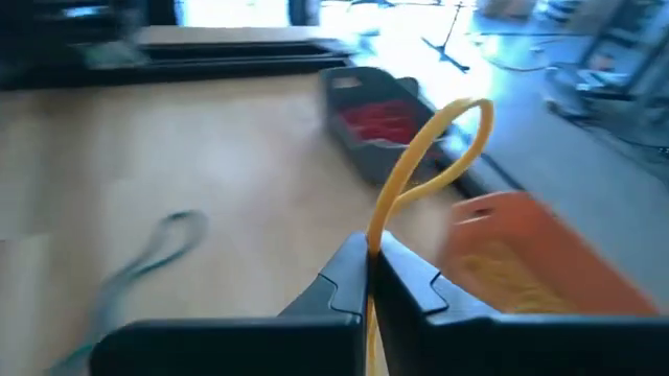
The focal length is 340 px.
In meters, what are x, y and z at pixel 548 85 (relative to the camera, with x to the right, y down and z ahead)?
(1.792, -0.893, 2.914)

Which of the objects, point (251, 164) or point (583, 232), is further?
point (583, 232)

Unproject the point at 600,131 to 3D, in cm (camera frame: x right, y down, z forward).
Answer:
(190.2, -41.8, 246.4)

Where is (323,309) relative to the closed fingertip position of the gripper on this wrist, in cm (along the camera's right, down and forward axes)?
(-1.4, 0.3, -5.0)

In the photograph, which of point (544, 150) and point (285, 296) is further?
point (544, 150)

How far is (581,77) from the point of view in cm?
278.9

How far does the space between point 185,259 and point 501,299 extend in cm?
25.0

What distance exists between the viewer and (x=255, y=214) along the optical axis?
0.30 metres

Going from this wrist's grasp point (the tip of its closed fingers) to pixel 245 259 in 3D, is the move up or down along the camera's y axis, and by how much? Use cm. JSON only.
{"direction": "down", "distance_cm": 3.7}

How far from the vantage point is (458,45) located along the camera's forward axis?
329.0 cm

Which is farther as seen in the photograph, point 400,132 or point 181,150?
point 400,132

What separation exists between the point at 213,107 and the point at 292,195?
173 mm

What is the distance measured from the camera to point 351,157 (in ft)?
1.17

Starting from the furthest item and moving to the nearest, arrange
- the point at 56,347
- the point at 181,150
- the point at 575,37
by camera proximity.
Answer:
the point at 575,37
the point at 181,150
the point at 56,347

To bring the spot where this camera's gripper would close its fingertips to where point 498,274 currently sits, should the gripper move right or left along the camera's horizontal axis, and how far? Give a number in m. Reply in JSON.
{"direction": "right", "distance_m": 0.123}

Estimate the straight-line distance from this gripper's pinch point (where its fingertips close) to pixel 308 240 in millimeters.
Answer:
185

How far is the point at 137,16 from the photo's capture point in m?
0.51

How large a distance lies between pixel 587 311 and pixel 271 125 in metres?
0.35

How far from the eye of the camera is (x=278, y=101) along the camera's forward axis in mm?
440

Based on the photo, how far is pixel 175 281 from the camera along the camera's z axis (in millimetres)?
243

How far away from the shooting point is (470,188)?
350 mm

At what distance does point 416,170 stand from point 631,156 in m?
2.69

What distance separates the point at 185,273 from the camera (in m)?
0.25

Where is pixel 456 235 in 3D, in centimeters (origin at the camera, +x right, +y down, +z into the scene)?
(9.4, 3.9, 27.8)

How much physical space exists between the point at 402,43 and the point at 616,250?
2.34 m

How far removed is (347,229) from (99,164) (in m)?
0.24

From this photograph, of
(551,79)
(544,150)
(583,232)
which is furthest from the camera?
(551,79)
